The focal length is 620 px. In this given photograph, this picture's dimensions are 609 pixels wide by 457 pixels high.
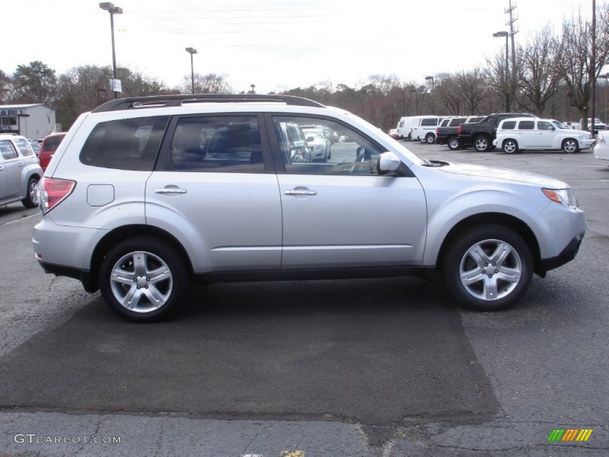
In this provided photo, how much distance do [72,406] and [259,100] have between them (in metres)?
3.04

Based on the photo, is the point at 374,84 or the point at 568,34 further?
the point at 374,84

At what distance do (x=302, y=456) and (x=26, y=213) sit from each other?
12.5m

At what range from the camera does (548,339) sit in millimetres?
4762

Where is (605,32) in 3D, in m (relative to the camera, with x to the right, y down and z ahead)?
(17.74, -11.56, 36.62)

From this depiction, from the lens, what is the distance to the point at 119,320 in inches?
217

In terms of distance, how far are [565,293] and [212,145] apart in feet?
11.8

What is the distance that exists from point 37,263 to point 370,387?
5.75m

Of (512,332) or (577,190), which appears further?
(577,190)

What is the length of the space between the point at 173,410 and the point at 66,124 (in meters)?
58.2

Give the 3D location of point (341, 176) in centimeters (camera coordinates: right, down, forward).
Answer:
(32, -44, 526)

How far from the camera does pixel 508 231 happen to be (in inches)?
209

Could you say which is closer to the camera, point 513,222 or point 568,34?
point 513,222

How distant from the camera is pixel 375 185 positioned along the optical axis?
17.2ft

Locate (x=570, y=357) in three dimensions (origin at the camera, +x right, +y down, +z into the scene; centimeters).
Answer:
(188, 92, 439)

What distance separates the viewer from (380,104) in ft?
233

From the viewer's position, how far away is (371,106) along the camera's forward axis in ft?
222

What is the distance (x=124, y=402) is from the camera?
3.90m

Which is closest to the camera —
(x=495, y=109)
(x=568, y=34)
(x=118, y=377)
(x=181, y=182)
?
(x=118, y=377)

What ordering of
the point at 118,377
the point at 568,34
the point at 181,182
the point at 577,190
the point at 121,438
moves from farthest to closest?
the point at 568,34 > the point at 577,190 > the point at 181,182 > the point at 118,377 > the point at 121,438

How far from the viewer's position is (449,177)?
209 inches

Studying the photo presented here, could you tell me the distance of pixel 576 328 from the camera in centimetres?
496

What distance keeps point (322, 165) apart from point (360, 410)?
7.54 ft
